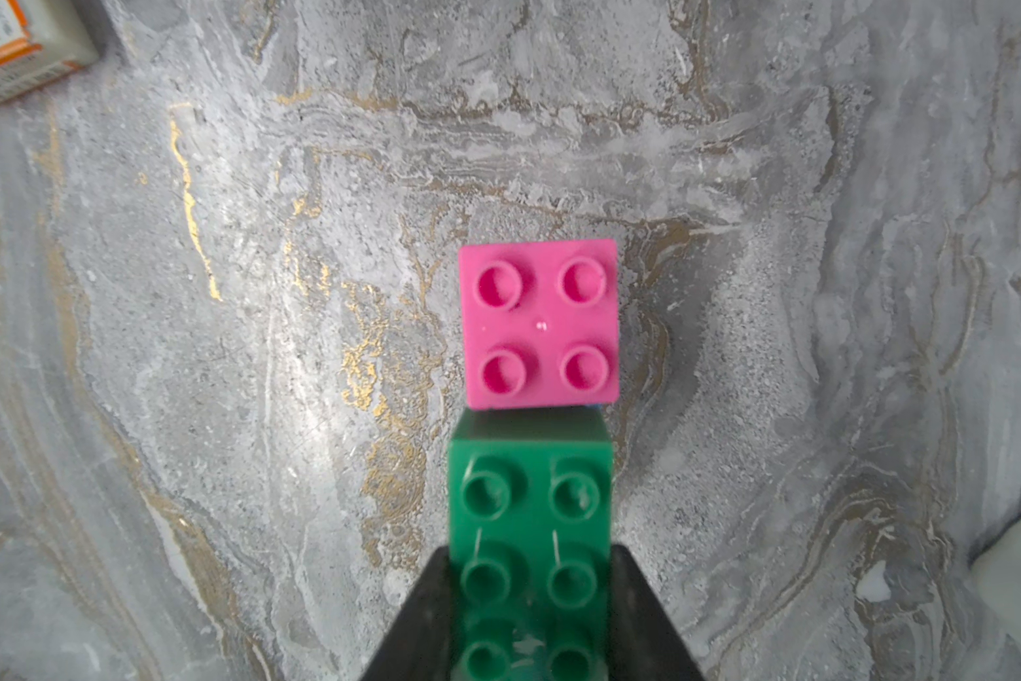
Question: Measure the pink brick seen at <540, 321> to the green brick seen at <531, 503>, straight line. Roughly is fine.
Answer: It's about 3 centimetres.

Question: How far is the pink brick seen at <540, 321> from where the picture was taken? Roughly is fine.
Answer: Looks like 9 centimetres.

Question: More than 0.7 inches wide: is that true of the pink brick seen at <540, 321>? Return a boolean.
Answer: True

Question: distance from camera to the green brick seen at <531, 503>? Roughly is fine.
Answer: Close to 8 centimetres.

